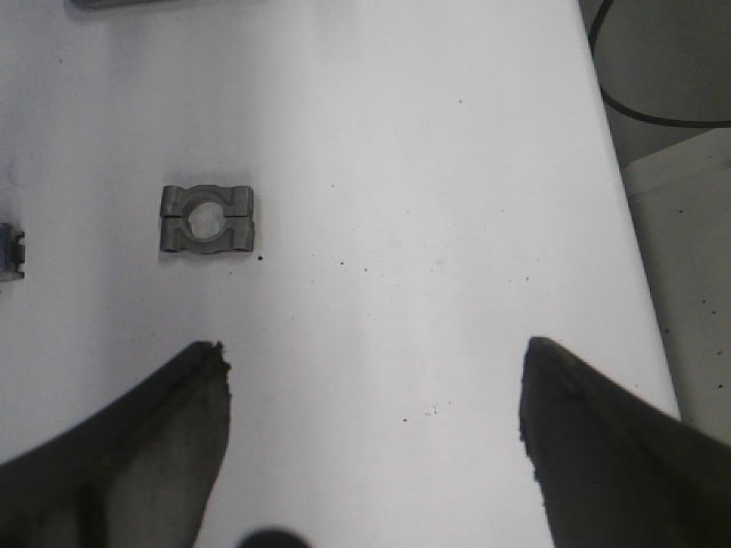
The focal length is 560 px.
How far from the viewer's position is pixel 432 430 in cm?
29.6

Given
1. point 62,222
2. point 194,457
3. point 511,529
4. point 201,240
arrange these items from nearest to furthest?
point 194,457
point 511,529
point 201,240
point 62,222

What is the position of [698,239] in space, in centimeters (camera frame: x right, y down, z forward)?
(19.8, -0.6, 33.7)

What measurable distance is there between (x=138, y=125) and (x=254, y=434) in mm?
200

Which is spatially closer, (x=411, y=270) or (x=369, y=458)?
(x=369, y=458)

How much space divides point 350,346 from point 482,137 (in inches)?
5.71

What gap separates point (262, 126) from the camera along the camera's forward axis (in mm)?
344

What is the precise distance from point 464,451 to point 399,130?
0.607 ft

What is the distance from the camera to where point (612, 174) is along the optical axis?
32.2 cm

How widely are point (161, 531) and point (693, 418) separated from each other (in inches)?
12.19

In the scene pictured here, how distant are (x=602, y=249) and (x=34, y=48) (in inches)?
14.76

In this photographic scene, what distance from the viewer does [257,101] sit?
0.35 meters

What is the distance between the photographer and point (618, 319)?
0.30 m

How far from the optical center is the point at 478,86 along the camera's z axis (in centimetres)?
34.1

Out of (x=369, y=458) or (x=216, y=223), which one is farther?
(x=216, y=223)

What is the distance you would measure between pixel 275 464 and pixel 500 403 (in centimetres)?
12.3

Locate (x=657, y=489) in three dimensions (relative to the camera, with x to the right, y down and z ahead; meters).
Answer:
(0.036, 0.030, 0.070)

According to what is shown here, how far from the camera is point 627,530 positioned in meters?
0.08

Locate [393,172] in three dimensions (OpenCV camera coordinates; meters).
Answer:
(0.016, -0.045, 0.331)

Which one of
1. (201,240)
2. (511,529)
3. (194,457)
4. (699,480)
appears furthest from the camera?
(201,240)

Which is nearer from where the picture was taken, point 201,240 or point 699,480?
point 699,480

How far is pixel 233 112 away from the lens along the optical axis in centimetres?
34.8

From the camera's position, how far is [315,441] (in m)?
0.30
